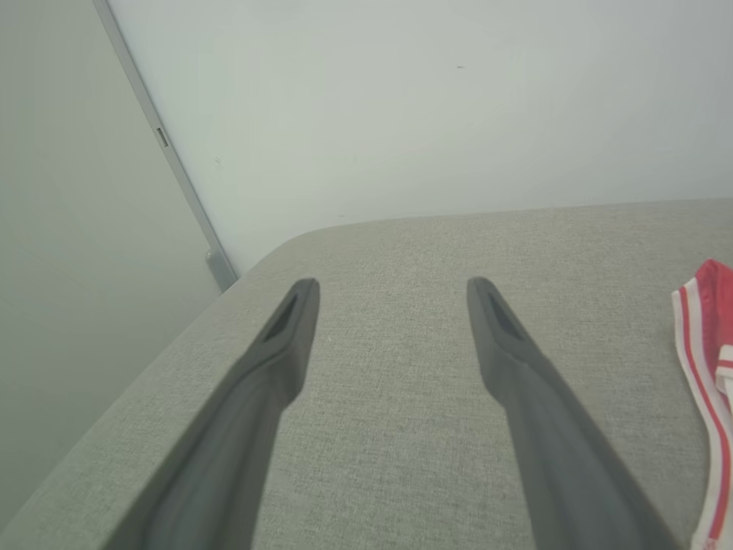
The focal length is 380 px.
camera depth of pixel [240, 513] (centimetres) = 7
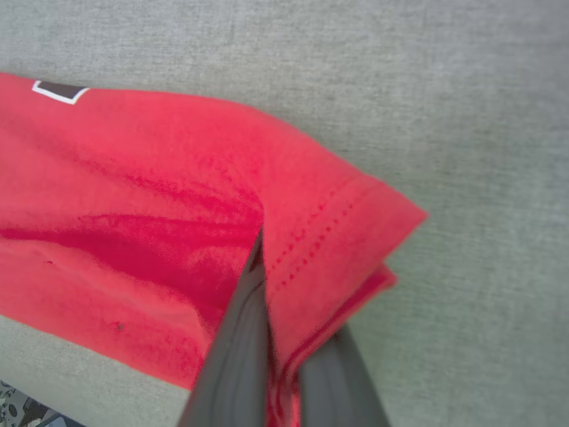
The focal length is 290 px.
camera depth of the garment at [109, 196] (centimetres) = 14
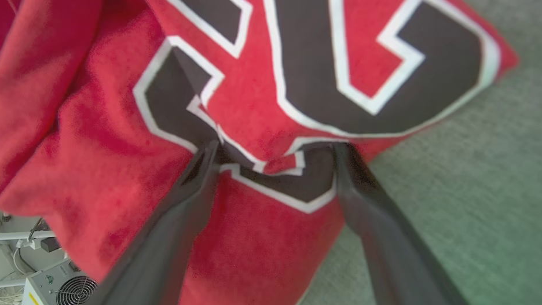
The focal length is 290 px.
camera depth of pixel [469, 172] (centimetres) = 7
